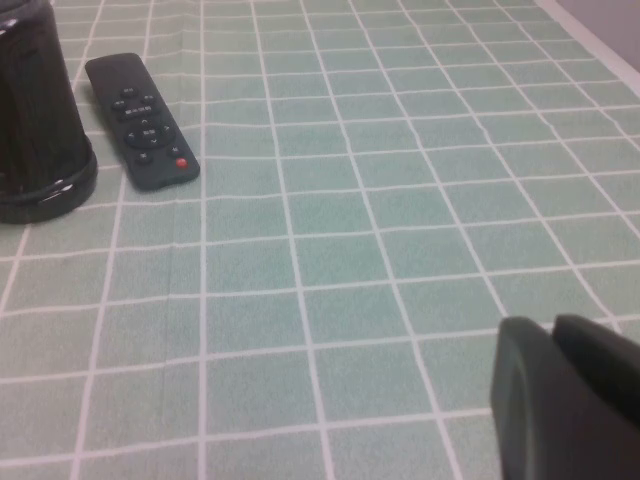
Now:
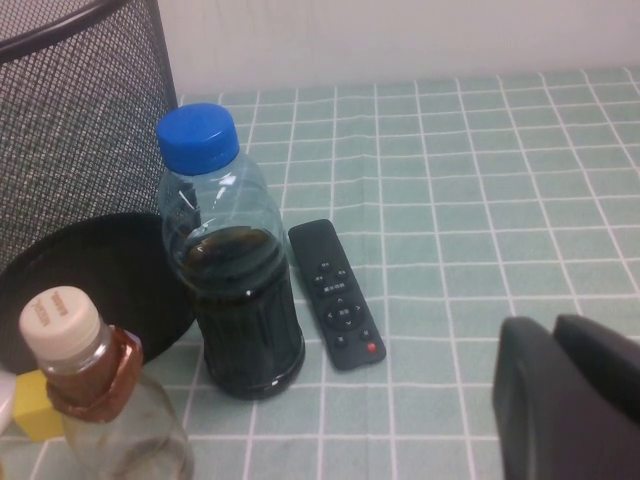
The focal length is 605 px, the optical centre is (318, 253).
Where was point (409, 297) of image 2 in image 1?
[230, 125]
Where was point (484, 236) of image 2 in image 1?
[315, 75]
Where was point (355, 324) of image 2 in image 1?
[162, 142]
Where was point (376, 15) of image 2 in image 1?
out of view
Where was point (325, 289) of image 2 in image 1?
[127, 112]
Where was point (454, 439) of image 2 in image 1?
[276, 239]
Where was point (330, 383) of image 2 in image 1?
[129, 202]
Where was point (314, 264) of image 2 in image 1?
[115, 91]
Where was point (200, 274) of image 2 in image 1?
out of view
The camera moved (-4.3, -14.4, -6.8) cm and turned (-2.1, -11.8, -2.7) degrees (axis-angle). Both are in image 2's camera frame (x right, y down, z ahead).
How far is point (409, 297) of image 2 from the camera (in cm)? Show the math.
In image 1: (230, 125)
Lens distortion: small
With the camera's turn undone = (230, 125) rotated by (2.1, 11.8, 2.7) degrees = (362, 102)
Shift in y = 102 - 297 = -195 px
Pixels from centre = 102 - 253 = -151 px
Depth = (focal length · move down - pixels from centre · move ahead) / shift = (605 · (-14.4) - (-151) · (-6.8)) / (-195) = (-8712 - 1026.8) / (-195) = -9738.8 / (-195) = 49.9 cm
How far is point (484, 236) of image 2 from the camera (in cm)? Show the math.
In image 1: (315, 75)
Lens distortion: small
With the camera's turn undone = (315, 75) rotated by (2.1, 11.8, 2.7) degrees = (451, 49)
Shift in y = 49 - 236 = -187 px
Pixels from centre = 49 - 253 = -204 px
Depth = (focal length · move down - pixels from centre · move ahead) / shift = (605 · (-14.4) - (-204) · (-6.8)) / (-187) = (-8712 - 1387.2) / (-187) = -10099.2 / (-187) = 54.0 cm
